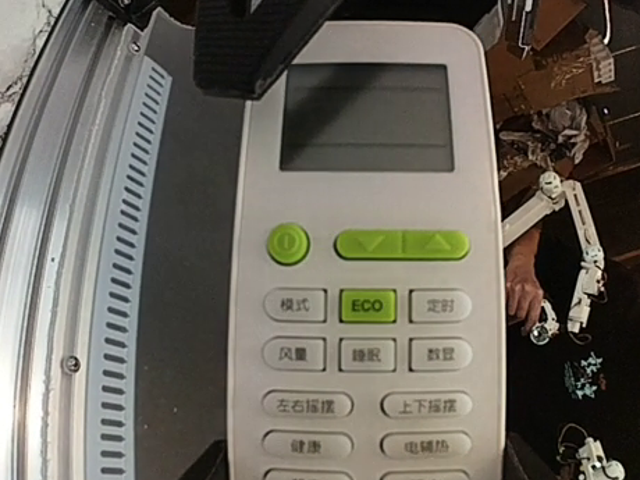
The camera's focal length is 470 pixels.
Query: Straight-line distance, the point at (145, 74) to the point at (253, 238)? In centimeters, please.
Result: 35.7
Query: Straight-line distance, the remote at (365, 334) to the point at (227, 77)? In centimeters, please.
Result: 5.5
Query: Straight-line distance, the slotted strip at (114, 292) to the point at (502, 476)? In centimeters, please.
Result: 28.8
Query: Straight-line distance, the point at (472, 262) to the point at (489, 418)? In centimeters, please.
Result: 3.1
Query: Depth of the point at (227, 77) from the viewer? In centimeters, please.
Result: 8.3
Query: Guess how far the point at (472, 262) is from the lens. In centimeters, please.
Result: 9.0
